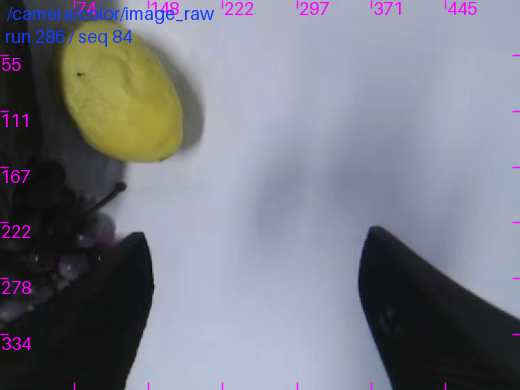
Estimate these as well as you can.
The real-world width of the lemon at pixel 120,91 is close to 5 cm.
